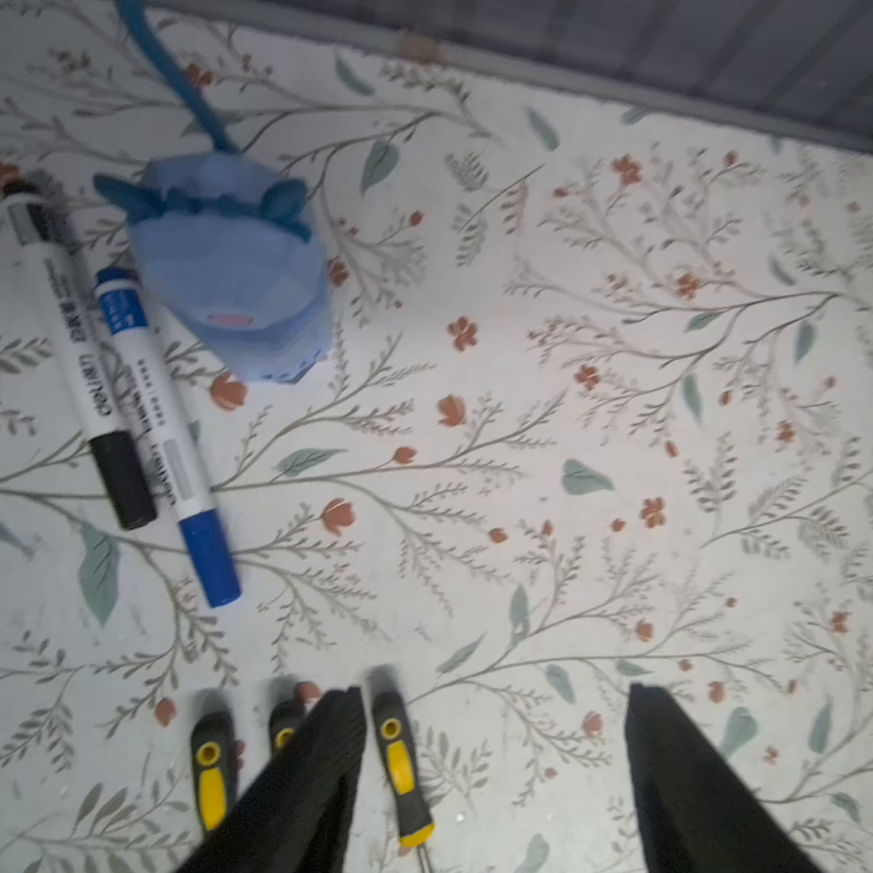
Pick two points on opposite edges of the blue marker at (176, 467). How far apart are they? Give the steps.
True size: about 13.9 cm
Endpoints: (106, 268), (224, 603)
Apparent size = sqrt((224 - 106)^2 + (603 - 268)^2) = 355 px
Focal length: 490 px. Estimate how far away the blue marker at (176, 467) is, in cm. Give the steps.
Distance from the camera = focal length * true size / apparent size = 490 * 13.9 / 355 = 19.2 cm
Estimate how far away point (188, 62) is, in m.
0.24
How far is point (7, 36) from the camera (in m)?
0.22
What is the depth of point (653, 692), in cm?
8.9
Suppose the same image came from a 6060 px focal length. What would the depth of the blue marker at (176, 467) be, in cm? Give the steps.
Distance from the camera = focal length * true size / apparent size = 6060 * 13.9 / 355 = 237.3 cm
